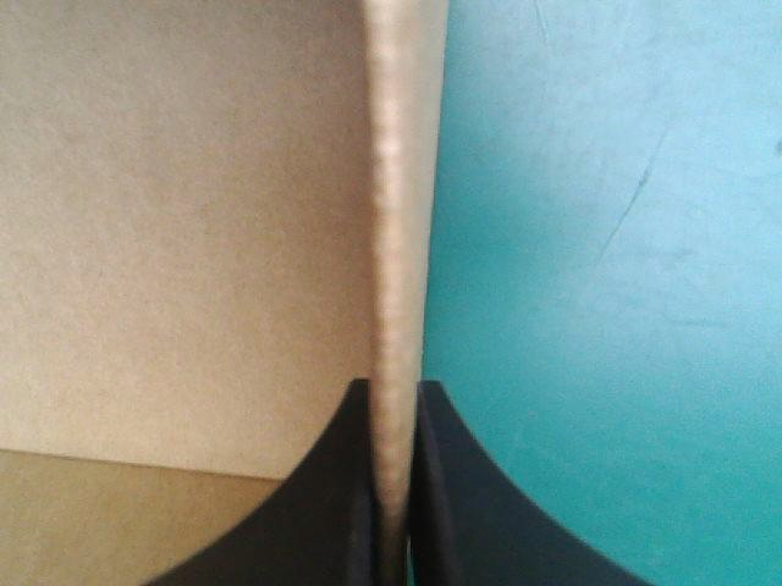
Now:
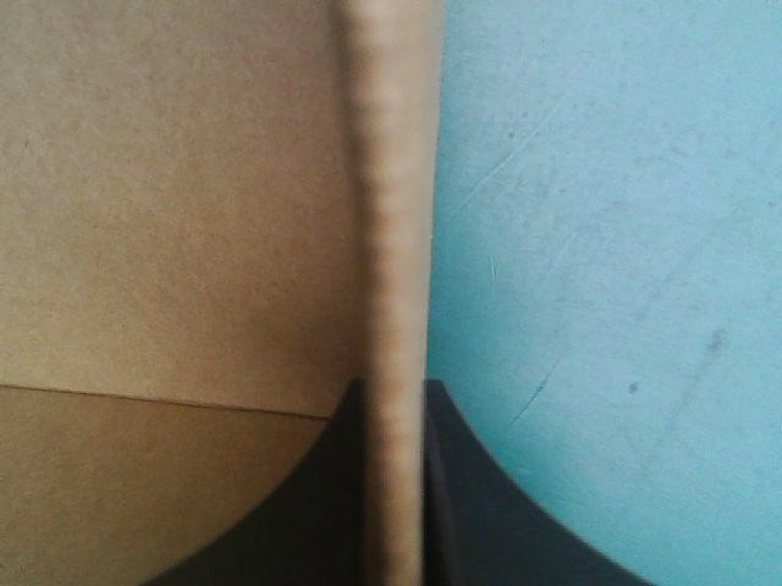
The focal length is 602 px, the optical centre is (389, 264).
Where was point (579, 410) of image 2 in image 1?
[704, 199]
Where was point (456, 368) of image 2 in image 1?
[516, 183]
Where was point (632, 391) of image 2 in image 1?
[778, 152]
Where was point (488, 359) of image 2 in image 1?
[559, 160]
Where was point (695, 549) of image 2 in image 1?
out of view
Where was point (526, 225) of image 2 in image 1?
out of view
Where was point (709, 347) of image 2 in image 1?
out of view
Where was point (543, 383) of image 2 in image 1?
[645, 174]
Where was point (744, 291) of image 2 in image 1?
out of view
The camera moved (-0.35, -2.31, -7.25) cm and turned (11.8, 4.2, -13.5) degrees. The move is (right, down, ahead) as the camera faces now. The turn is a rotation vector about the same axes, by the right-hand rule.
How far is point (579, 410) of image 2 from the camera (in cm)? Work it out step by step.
Match in image 1: (704, 199)
Lens distortion: small
Without the rotation = (704, 199) rotated by (-11.8, -4.2, 13.5) degrees = (645, 391)
Shift in x = 645 - 579 = 66 px
Pixels from centre = 645 - 389 = 256 px
Depth = (focal length * move right - pixels from centre * move ahead) / shift = (602 * (-0.35) - 256 * (-7.25)) / 66 = (-210.7 - (-1856)) / 66 = 1645.3 / 66 = 24.9 cm
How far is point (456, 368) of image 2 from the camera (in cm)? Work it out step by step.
Match in image 1: (516, 183)
Lens distortion: small
Without the rotation = (516, 183) rotated by (-11.8, -4.2, 13.5) degrees = (471, 333)
Shift in y = 333 - 368 = -35 px
Pixels from centre = 333 - 264 = 69 px
Depth = (focal length * move down - pixels from centre * move ahead) / shift = (602 * (-2.31) - 69 * (-7.25)) / (-35) = (-1390.62 - (-500.25)) / (-35) = -890.37 / (-35) = 25.4 cm
